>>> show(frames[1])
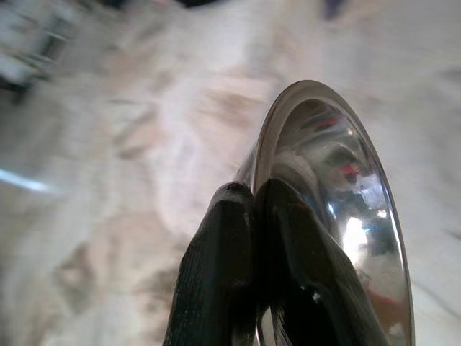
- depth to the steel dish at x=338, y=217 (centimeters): 20.3
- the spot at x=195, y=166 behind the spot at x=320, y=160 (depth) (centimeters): 87.6
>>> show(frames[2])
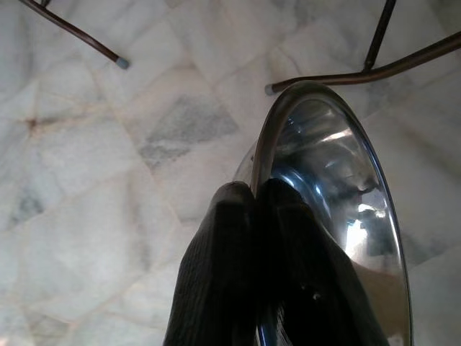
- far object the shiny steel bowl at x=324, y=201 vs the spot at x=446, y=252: spot at x=446, y=252
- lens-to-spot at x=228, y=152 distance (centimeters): 67.7
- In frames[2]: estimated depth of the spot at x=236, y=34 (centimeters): 75.9
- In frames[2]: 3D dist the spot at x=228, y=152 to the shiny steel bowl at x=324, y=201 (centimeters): 48.1
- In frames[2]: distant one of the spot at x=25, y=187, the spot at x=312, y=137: spot at x=25, y=187
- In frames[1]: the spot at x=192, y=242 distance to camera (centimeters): 6.7
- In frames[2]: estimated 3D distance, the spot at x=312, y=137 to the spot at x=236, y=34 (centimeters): 67.5
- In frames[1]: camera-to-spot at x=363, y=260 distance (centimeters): 20.0
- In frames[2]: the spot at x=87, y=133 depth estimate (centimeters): 76.9
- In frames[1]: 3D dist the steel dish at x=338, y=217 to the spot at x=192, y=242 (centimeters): 16.0
